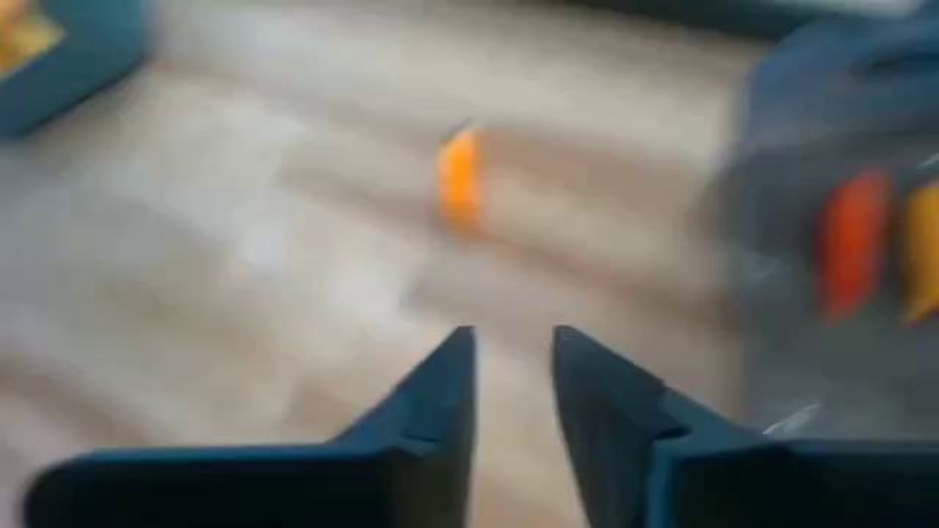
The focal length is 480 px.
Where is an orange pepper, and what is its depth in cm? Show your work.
Location: (859, 203)
Opposite edges: (841, 317), (861, 172)
Size in the image = sqrt((861 - 841)^2 + (317 - 172)^2) = 146 px
Physical size ≈ 6.6 cm
Distance = focal length * physical size / size in the image = 480 * 6.6 / 146 = 21.7 cm
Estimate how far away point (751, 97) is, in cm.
22.6
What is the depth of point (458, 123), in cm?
26.8
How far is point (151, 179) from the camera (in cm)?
32.7
